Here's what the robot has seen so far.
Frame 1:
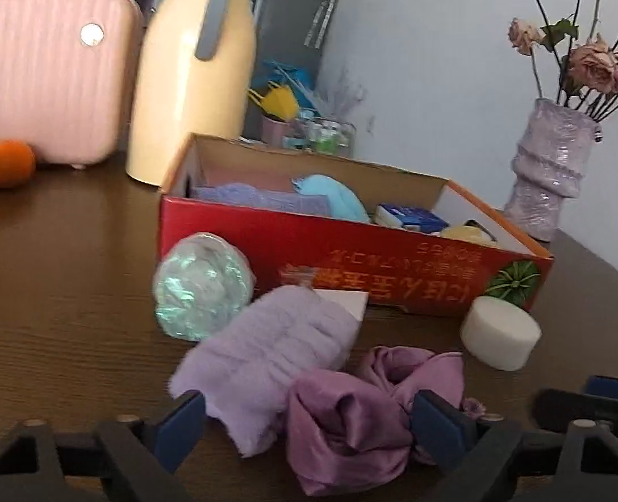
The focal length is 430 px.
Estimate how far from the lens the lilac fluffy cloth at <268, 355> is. 196 millimetres or so.
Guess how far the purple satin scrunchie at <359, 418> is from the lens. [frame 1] It's about 150 millimetres away.
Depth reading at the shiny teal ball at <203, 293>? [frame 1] It's about 222 millimetres away.
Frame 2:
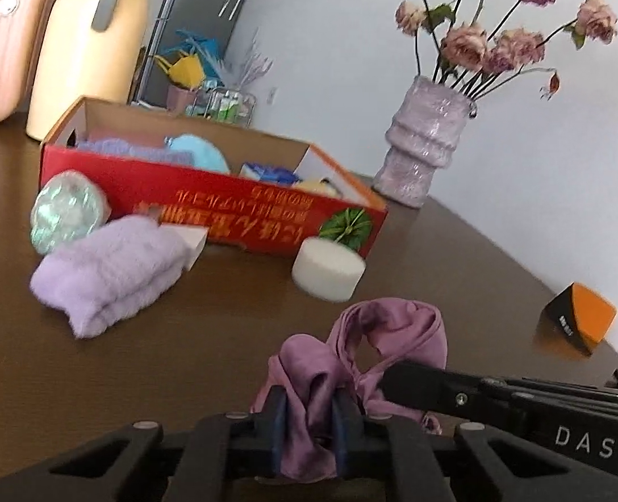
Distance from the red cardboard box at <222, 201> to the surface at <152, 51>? They're about 2895 millimetres apart.
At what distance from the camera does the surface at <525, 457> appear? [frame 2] Maybe 72 millimetres.
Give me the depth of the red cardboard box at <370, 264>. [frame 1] About 301 millimetres from the camera.
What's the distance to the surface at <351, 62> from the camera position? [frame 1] Somewhere near 2328 millimetres.
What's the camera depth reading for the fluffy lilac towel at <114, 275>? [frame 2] The fluffy lilac towel at <114, 275> sits about 231 millimetres away.
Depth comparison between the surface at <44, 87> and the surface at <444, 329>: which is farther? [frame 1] Looks like the surface at <44, 87>.
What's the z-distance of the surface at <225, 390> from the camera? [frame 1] The camera is 173 millimetres from the surface at <225, 390>.
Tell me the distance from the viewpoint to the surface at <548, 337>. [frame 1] Close to 353 millimetres.
